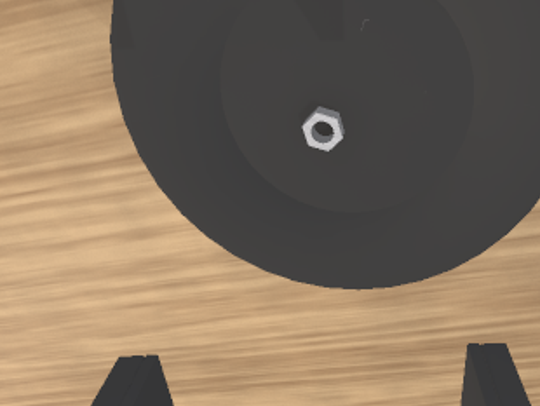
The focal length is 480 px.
Prompt: What is the depth value of the nut at (316,136) in centimetres? Use a full sentence.
Response: In camera coordinates, the nut at (316,136) has a depth of 22cm.

Prompt: Who is nearer to the camera, the spot at (220,335) or the spot at (511,75)? Use a full sentence.
Response: Checking the spot at (220,335) against the spot at (511,75), the one with less depth is the spot at (511,75).

Prompt: Depth reading at the spot at (415,192) in centimetres? Use a full sentence.
Response: Looking through the camera, the spot at (415,192) is about 23cm away.

Prompt: Are the camera and the plate at (359,27) less than 30cm apart?
Response: yep

Prompt: what is distance of the spot at (391,105) to the camera
I need it in centimetres. Use a full sentence.
Response: The distance from the camera to the spot at (391,105) comes out to 21cm.

Prompt: Less than 64cm between the lens and the spot at (260,243)?
Response: yep

Prompt: What's the camera's distance to the spot at (103,140) in centimetres? Use a full sentence.
Response: The camera depth at the spot at (103,140) is 26cm.

